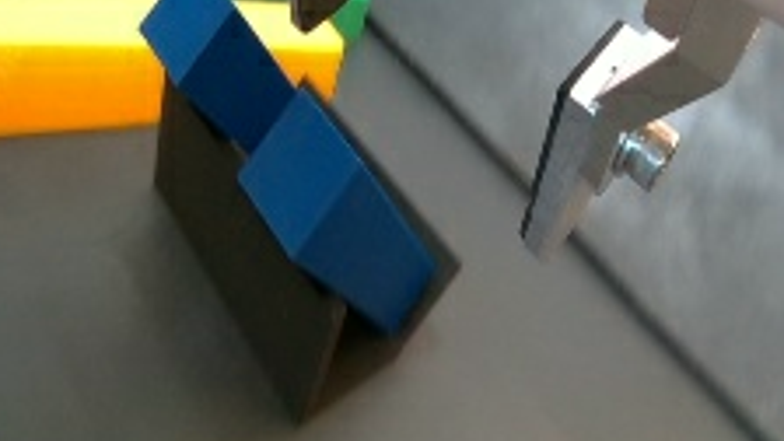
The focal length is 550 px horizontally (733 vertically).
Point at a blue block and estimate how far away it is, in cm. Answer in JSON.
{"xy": [327, 208], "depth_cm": 16.2}
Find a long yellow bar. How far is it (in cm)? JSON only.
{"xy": [22, 61], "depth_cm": 23.4}
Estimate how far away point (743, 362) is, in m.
0.33
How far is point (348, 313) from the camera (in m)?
0.25
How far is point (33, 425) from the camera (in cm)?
17.7
